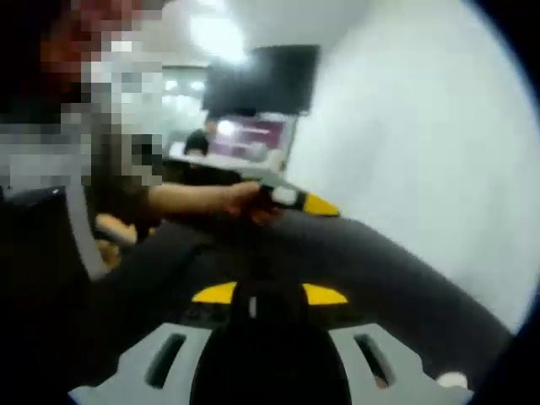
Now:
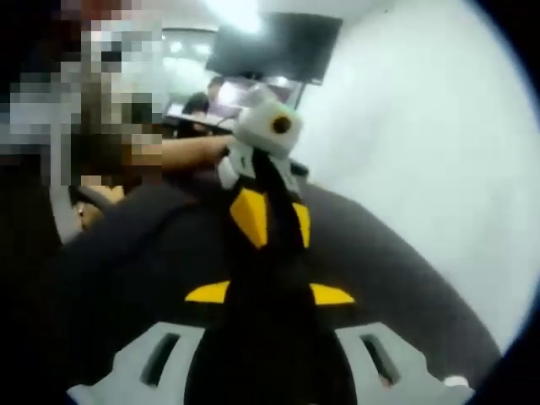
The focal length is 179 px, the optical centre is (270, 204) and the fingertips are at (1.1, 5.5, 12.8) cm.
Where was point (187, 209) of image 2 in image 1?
[207, 247]
